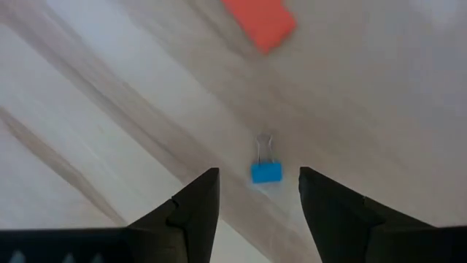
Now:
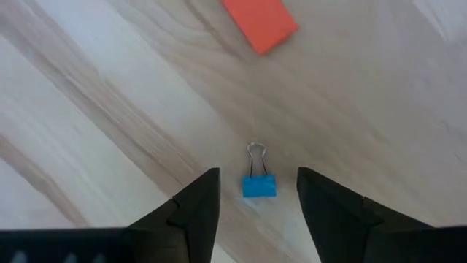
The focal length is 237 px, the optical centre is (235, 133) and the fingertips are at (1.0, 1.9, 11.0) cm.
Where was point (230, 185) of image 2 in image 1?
[241, 172]
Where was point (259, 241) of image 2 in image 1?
[268, 220]
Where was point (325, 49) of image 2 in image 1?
[322, 45]
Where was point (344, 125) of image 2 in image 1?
[344, 116]
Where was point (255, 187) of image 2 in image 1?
[263, 174]
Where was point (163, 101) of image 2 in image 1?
[175, 97]
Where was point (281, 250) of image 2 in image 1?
[287, 227]
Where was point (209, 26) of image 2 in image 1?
[215, 27]
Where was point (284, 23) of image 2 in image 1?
[284, 20]
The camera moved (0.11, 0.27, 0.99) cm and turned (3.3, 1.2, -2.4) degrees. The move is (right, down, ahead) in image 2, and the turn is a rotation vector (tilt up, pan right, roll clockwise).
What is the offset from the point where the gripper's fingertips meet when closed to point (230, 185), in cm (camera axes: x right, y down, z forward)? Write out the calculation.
Match in image 1: (241, 172)
Lens distortion: small
Corrected for the turn = (241, 172) rotated by (-3.3, -1.2, 2.4) degrees = (234, 186)
Parallax in x = 234 - 230 = 4 px, too small to triangulate
Estimated depth ≈ 11.2 cm
Right of the camera = (x - centre x) × depth / focal length = (230 - 235) × 11.2 / 237 = -0.2 cm
Down from the camera = (y - centre y) × depth / focal length = (185 - 133) × 11.2 / 237 = 2.5 cm
From the fingertips = (right, down, depth) - fingertips = (-0.2, 2.5, 11.2) - (1.0, 1.9, 11.0) = (-1.2, 0.6, 0.2) cm
Would the fingertips close on that exact spot? yes
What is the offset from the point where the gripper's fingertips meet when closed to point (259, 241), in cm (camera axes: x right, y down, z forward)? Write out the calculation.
Match in image 1: (268, 220)
Lens distortion: small
Corrected for the turn = (268, 220) rotated by (-3.3, -1.2, 2.4) degrees = (260, 237)
Parallax in y = 237 - 241 = -4 px, too small to triangulate
Estimated depth ≈ 11.4 cm
Right of the camera = (x - centre x) × depth / focal length = (259 - 235) × 11.4 / 237 = 1.2 cm
Down from the camera = (y - centre y) × depth / focal length = (241 - 133) × 11.4 / 237 = 5.2 cm
From the fingertips = (right, down, depth) - fingertips = (1.2, 5.2, 11.4) - (1.0, 1.9, 11.0) = (0.2, 3.3, 0.4) cm
Would the fingertips close on that exact spot? no
